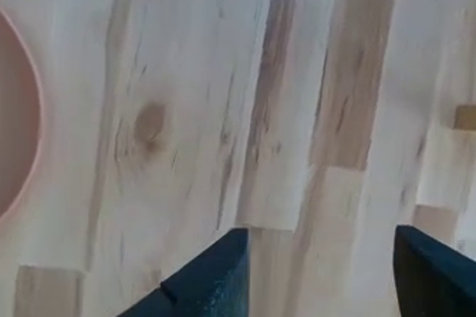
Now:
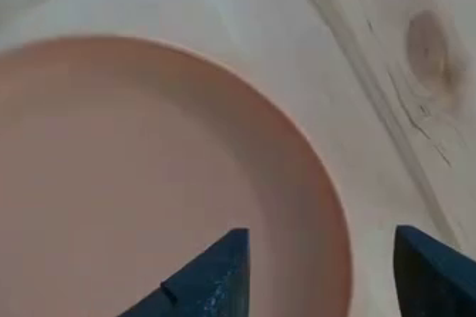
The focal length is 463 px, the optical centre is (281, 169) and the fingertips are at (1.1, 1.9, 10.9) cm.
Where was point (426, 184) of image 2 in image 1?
[99, 196]
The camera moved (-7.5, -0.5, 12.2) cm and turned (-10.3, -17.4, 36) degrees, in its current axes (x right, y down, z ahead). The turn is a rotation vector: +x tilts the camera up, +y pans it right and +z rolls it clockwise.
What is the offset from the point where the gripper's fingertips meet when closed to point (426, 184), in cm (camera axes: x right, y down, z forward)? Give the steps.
Match in image 1: (99, 196)
Lens distortion: small
With the camera's turn undone = (99, 196) rotated by (10.3, 17.4, -36) degrees = (263, 172)
Disparity in x = 263 - 426 = -163 px
Pixels from centre = 263 - 281 = -18 px
Depth = (focal length · move right - pixels from centre · move ahead) / disparity = (463 · (-7.5) - (-18) · 12.2) / (-163) = (-3472.5 - (-219.6)) / (-163) = -3252.9 / (-163) = 20.0 cm
Right of the camera = (x - centre x) · depth / focal length = (426 - 281) · 20.0 / 463 = 6.3 cm
Down from the camera = (y - centre y) · depth / focal length = (184 - 169) · 20.0 / 463 = 0.6 cm
Offset = (right, down, depth) - fingertips = (6.3, 0.6, 20.0) - (1.1, 1.9, 10.9) = (5.2, -1.3, 9.1) cm
Between the fingers? no
